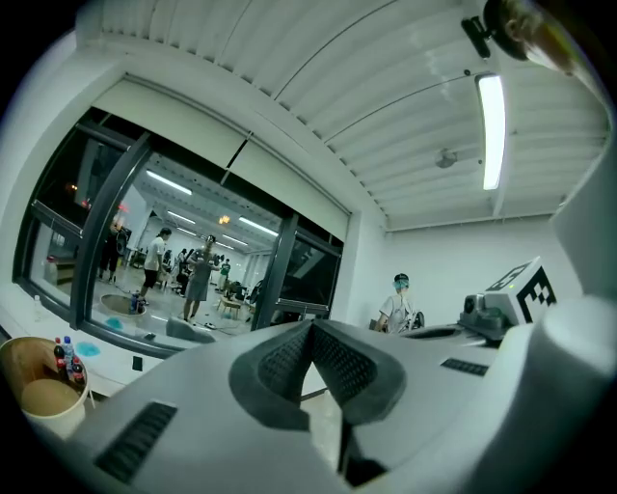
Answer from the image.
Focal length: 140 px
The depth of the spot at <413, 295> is 6.4 feet.
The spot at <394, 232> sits 8.3 feet from the camera.
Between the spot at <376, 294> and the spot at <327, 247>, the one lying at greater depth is the spot at <376, 294>.
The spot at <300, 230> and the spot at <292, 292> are 2.3 feet apart.
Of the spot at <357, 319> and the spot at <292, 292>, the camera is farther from the spot at <357, 319>.
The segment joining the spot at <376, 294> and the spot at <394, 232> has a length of 4.1 feet.
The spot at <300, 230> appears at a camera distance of 5.3 feet.
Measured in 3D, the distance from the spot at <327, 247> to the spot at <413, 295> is 5.3 feet.
